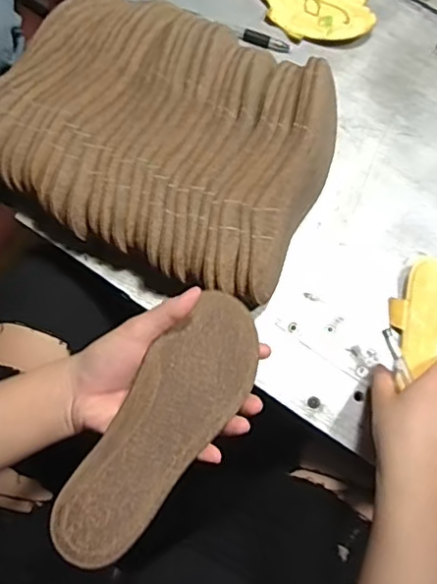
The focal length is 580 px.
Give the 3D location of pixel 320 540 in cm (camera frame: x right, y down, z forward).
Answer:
(9.2, 22.4, 51.5)

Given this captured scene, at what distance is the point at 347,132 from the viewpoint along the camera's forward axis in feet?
2.00

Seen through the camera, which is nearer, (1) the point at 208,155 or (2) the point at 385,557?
(2) the point at 385,557

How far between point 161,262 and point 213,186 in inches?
3.25

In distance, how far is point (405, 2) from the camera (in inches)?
25.89

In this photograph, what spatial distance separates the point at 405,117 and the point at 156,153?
10.60 inches

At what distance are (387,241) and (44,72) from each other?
0.37 metres

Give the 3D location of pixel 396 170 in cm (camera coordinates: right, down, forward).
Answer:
(17.7, -12.1, 59.8)

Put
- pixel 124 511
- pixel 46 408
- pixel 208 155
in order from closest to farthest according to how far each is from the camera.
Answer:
pixel 124 511
pixel 46 408
pixel 208 155

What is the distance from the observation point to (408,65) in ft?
2.08

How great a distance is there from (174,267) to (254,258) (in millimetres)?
69

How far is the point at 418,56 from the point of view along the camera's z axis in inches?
25.04

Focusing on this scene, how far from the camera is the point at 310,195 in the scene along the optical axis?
1.828 feet

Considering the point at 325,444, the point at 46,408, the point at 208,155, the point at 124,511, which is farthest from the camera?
the point at 325,444

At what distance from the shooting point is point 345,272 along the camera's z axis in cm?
56.0

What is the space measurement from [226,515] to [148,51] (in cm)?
45.7

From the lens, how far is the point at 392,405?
456 mm

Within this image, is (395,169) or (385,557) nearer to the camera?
(385,557)

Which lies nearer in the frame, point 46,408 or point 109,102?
point 46,408

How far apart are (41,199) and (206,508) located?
357 mm

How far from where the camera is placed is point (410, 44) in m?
0.64

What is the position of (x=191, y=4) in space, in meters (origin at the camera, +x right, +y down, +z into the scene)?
(-0.031, -0.311, 0.644)

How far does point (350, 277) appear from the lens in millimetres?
559
